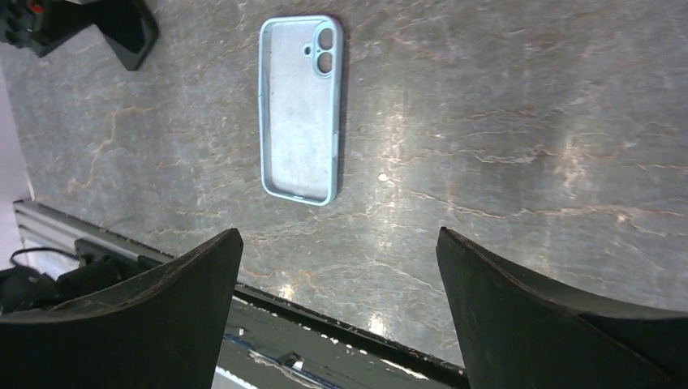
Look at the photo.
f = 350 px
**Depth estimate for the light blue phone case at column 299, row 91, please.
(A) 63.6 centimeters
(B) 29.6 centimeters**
B

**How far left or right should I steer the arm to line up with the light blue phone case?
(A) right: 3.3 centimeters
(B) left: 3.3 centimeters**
B

